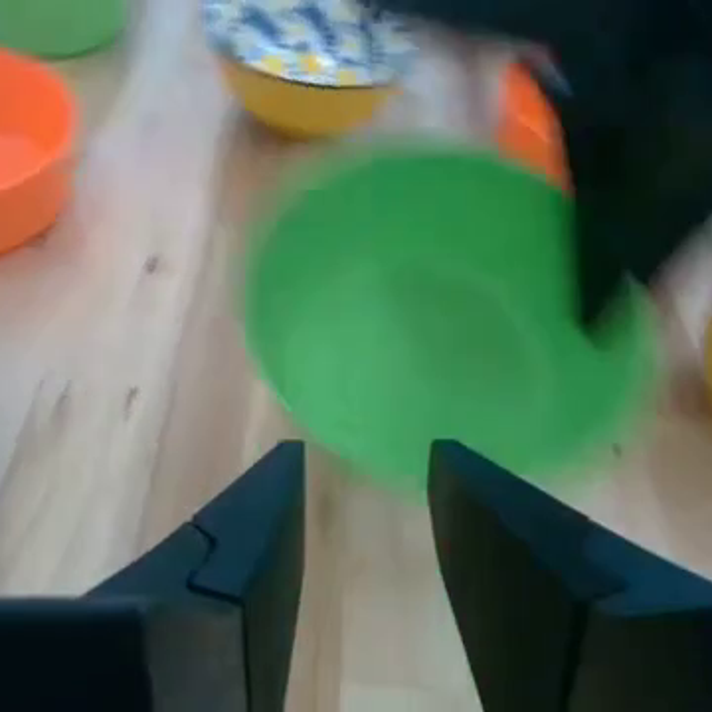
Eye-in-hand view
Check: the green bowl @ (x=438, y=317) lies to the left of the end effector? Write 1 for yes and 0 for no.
0
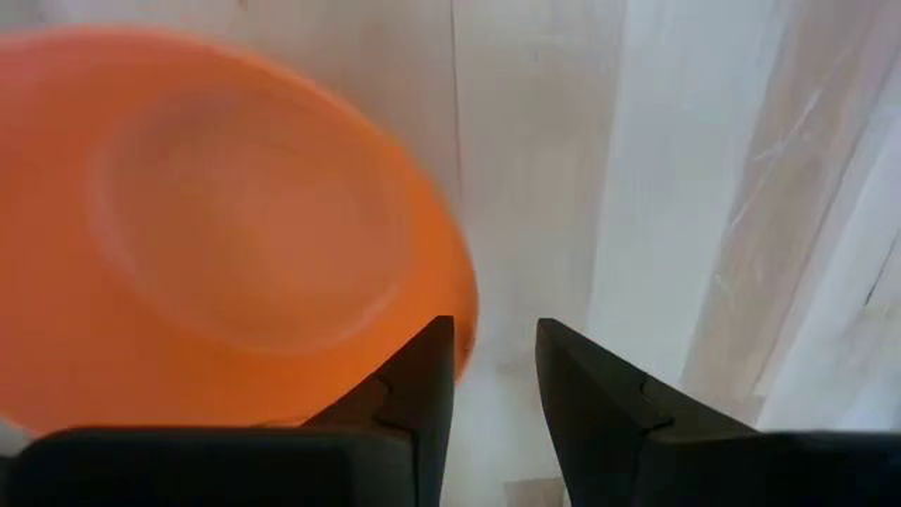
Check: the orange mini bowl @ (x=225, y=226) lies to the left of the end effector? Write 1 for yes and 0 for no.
1
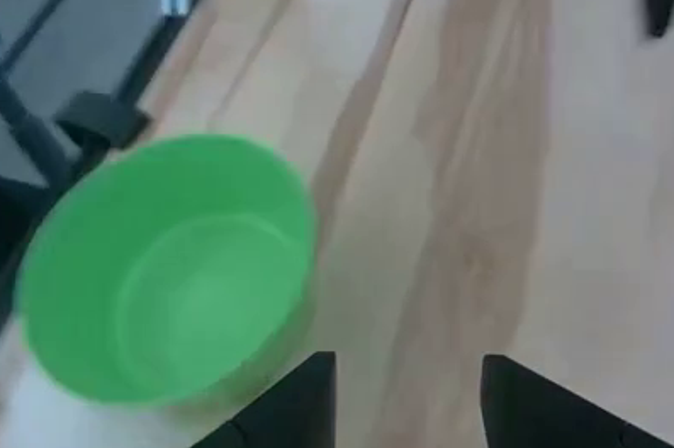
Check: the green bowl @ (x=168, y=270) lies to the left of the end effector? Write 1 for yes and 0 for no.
1
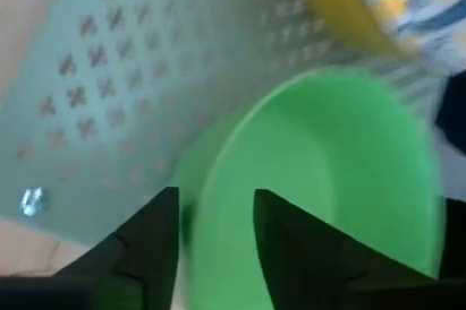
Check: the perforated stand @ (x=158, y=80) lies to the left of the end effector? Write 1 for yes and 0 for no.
1
